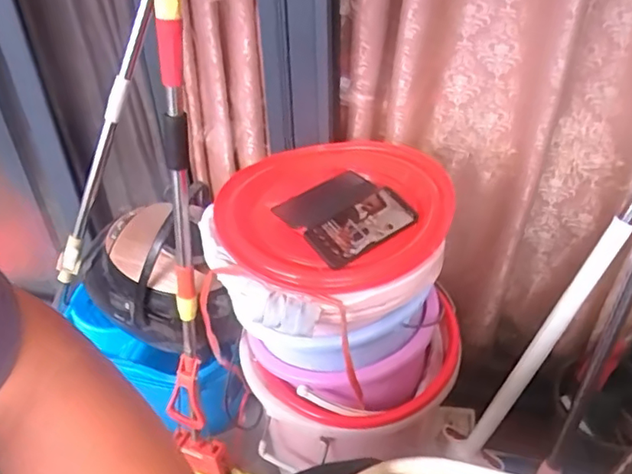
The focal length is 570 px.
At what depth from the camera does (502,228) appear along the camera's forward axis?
1.157 metres

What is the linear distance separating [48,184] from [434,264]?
0.940 m

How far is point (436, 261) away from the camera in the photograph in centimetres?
79.9

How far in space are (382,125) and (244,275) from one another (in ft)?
1.673

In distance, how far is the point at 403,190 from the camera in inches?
34.65

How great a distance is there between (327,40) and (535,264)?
0.720 m

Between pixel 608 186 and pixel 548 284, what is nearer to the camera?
pixel 608 186

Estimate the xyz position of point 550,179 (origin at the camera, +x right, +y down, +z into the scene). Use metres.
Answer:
(0.474, -0.117, 1.149)

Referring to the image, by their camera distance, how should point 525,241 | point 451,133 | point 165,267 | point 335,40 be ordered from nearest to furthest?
point 335,40 → point 165,267 → point 451,133 → point 525,241

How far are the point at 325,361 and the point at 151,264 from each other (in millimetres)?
349

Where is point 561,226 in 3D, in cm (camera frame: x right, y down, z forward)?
(51.5, -2.2, 119.6)

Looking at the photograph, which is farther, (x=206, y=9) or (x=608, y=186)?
(x=608, y=186)

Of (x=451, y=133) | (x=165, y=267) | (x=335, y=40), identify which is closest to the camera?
(x=335, y=40)

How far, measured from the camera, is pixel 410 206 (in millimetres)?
841

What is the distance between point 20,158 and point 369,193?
88.5cm

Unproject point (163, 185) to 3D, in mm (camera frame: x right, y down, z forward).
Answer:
(-352, -119, 1311)

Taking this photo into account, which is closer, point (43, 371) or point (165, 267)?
point (43, 371)

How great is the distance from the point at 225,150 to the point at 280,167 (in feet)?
0.742

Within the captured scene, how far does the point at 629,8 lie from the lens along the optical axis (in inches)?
41.93

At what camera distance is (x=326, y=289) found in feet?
2.437

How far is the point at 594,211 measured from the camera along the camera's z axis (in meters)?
1.171

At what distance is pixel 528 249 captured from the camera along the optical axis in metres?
1.256

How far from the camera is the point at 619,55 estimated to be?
3.724 ft
